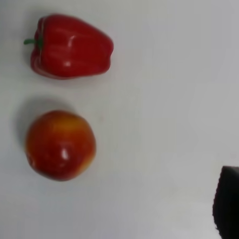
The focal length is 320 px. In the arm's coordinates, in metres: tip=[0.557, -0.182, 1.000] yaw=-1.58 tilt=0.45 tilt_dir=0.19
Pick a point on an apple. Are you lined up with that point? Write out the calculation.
Apple: at (60, 145)
Where the gripper would land: (97, 150)
Offset right in the image ≈ -0.035 m
Offset up in the image ≈ 0.009 m
Image right, in the arm's axes = (cos(yaw), sin(yaw)) = (cos(-1.58), sin(-1.58)) = (-0.009, -1.000)
Image up, in the arm's axes = (-sin(yaw), cos(yaw)) = (1.000, -0.009)
Move = offset right × image right + offset up × image up = -0.035 × (-0.009, -1.000) + 0.009 × (1.000, -0.009) = (0.009, 0.035) m
Goal = tip + move = (0.557, -0.182) + (0.009, 0.035) = (0.566, -0.147) m
Length of the move = √(0.009² + 0.035²) = 0.036 m
Lined up (within 0.02 m)? 0.036 ≥ 0.02, so no
